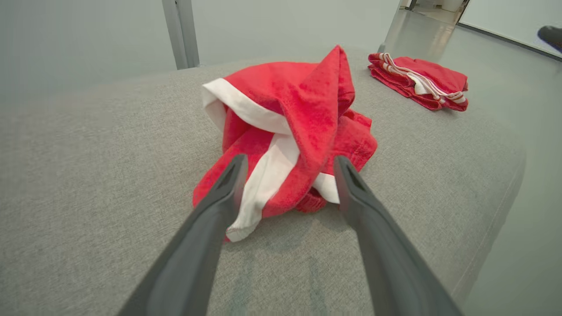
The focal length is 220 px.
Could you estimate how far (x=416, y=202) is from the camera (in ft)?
0.745

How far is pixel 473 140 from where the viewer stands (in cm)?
32.8

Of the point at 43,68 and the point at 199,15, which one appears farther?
the point at 199,15

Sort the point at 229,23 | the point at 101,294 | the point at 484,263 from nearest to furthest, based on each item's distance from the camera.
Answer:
the point at 101,294
the point at 484,263
the point at 229,23

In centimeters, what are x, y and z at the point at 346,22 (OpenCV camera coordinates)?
(28.0, -55.5, 91.0)

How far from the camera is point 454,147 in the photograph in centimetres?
30.6

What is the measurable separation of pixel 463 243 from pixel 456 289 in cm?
5.2

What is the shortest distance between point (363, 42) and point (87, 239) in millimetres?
1214

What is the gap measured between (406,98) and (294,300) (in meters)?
0.379

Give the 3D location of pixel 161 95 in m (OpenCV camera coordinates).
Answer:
(-0.169, -0.079, 0.300)

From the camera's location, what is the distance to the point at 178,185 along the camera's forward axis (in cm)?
19.3

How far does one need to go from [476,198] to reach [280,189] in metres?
0.266

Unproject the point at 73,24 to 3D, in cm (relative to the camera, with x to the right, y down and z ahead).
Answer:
(-46.6, -28.4, 45.2)

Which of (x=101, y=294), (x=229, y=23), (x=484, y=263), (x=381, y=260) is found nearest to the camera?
(x=381, y=260)

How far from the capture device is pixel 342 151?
0.657ft

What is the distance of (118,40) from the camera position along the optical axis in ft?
1.703

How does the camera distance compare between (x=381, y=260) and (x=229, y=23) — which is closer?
(x=381, y=260)

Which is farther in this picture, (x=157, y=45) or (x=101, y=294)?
(x=157, y=45)

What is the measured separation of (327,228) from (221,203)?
136 millimetres

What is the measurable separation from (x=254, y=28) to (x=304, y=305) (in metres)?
0.776

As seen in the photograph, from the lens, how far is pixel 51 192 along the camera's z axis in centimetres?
17.3

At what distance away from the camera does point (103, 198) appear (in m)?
0.175

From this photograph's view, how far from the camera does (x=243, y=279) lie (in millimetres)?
152
